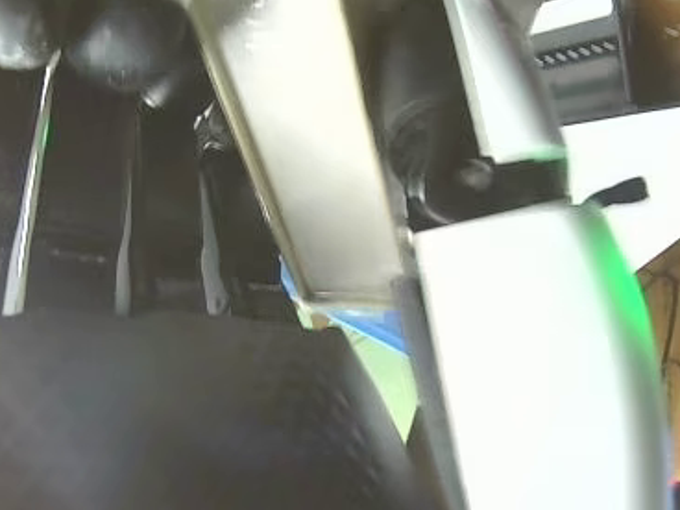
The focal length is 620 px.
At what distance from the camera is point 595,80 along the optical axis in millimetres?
376

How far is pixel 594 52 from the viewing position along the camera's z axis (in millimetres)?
372

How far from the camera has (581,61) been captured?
0.379 meters

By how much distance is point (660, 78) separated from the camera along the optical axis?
14.05 inches

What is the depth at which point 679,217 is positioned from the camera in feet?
1.491
